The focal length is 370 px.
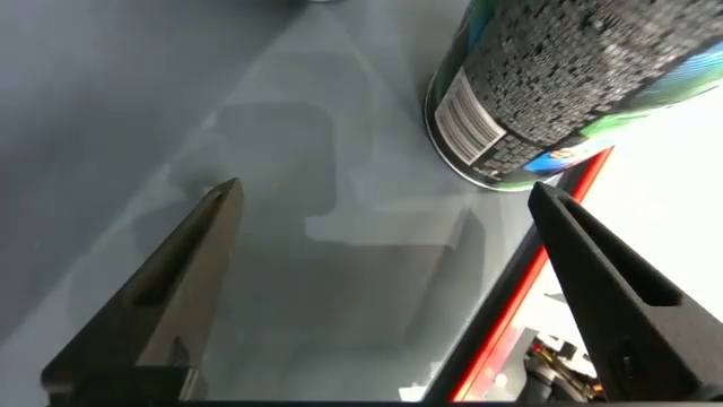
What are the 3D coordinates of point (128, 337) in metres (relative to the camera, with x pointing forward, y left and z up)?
(0.070, 0.044, -0.024)

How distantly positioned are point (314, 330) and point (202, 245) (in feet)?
0.203

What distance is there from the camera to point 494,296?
143 millimetres

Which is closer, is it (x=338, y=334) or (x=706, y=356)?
(x=706, y=356)

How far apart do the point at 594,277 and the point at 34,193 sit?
201 mm

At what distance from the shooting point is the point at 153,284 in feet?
0.275

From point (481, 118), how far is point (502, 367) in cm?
9.3

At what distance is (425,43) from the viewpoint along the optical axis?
162mm

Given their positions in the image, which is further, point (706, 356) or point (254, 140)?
point (254, 140)

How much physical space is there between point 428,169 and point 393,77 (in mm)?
44

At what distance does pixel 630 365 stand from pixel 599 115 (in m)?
0.057

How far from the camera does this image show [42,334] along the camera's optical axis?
0.137 m

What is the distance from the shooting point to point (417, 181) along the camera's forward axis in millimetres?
152

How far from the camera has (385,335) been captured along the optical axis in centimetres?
13.9

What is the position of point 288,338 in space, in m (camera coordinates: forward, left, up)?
(0.138, 0.027, -0.049)

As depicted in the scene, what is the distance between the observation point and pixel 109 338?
0.070 m

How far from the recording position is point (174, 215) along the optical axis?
0.148 metres

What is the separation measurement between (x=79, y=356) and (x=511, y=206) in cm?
14.3

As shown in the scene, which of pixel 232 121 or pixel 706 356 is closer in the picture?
pixel 706 356

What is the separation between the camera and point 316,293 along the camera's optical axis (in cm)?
14.2

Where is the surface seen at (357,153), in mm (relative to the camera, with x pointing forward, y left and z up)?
(154, 1, 24)
